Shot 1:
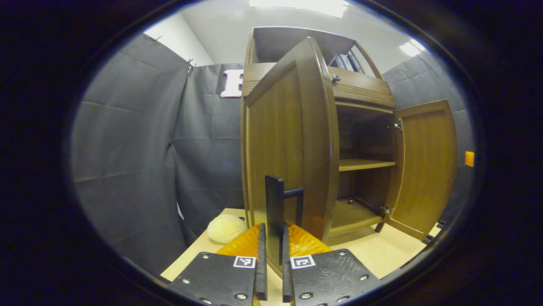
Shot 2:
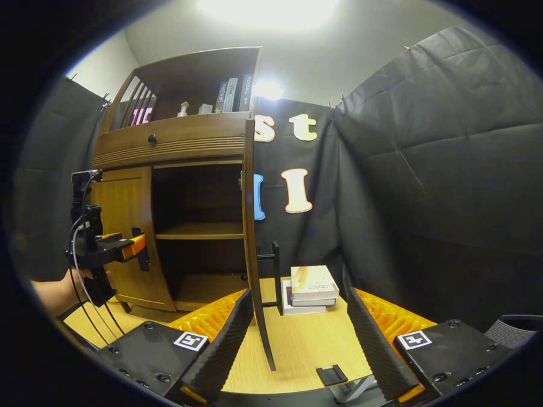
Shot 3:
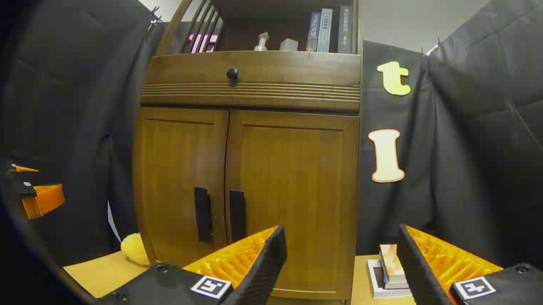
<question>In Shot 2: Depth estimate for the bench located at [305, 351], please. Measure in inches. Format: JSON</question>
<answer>{"result_in": 15.9}</answer>
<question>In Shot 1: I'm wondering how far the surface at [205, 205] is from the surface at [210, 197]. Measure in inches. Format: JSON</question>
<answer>{"result_in": 0.9}</answer>
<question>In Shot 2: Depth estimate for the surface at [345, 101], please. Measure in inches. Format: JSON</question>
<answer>{"result_in": 45.8}</answer>
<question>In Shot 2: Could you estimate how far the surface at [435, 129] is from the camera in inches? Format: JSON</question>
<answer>{"result_in": 17.5}</answer>
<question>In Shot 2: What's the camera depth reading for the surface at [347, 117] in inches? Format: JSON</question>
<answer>{"result_in": 44.7}</answer>
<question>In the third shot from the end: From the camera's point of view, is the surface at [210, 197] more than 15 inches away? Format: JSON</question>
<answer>{"result": false}</answer>
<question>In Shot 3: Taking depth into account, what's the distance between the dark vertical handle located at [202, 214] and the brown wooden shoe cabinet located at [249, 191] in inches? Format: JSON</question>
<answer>{"result_in": 4.8}</answer>
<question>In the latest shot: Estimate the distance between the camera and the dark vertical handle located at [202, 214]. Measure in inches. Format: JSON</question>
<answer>{"result_in": 18.4}</answer>
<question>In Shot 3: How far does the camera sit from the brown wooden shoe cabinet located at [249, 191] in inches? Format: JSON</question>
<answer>{"result_in": 19.0}</answer>
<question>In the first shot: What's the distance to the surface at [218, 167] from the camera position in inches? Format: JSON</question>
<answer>{"result_in": 9.0}</answer>
